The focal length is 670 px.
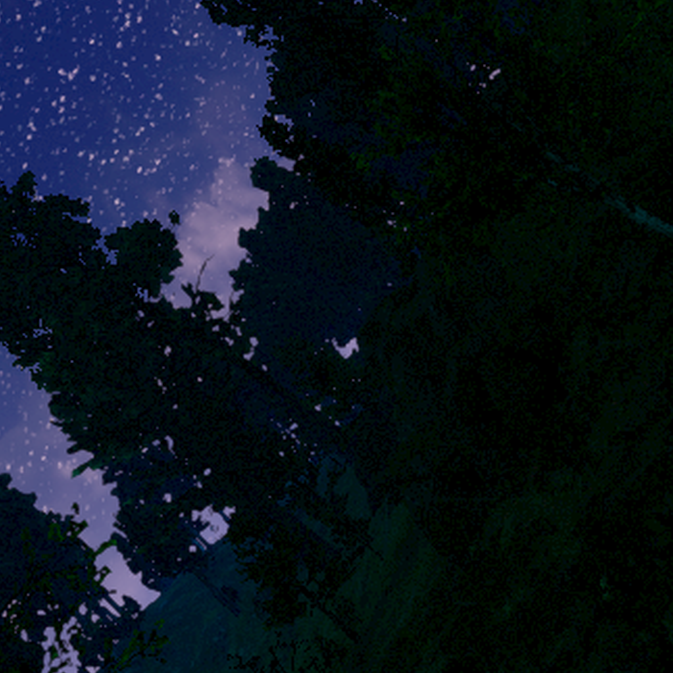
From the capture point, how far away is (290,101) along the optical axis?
7059cm

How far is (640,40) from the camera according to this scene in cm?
2590

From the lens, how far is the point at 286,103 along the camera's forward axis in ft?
231

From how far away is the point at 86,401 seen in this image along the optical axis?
79076 mm

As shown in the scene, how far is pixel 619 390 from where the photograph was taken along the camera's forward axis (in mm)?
19330

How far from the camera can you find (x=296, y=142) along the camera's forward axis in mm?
50160

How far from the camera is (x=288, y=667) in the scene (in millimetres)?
77022

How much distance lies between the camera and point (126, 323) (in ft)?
269

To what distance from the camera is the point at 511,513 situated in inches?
1063
